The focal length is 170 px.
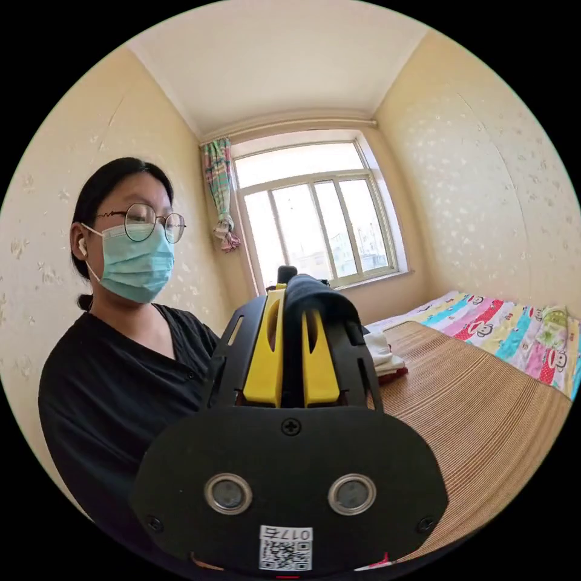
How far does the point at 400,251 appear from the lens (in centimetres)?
161.5

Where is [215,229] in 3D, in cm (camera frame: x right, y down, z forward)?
(-70.1, -61.9, 140.5)

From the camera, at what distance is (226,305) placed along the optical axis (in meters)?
1.551

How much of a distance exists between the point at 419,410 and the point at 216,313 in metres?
1.443

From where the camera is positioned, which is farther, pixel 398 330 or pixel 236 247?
pixel 236 247

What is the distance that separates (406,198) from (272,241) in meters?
1.605

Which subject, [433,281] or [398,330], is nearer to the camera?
[398,330]

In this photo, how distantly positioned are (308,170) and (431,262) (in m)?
1.711

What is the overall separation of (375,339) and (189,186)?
171.4 centimetres

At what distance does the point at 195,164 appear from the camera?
1.172 m

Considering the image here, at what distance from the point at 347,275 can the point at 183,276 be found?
1.545 m

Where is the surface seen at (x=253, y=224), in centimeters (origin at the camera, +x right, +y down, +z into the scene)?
(-39.0, -75.8, 167.0)

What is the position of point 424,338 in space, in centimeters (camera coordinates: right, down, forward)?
(81.6, 25.5, 82.3)

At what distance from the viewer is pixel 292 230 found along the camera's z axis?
5.567ft

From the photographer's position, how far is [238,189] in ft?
5.210

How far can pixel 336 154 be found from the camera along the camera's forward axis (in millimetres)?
1580

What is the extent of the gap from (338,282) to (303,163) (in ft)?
4.670

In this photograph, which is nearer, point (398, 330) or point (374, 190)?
point (398, 330)

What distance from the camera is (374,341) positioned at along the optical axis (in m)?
0.742

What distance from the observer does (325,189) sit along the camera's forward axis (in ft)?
5.428

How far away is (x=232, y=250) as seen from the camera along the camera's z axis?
1.512 meters
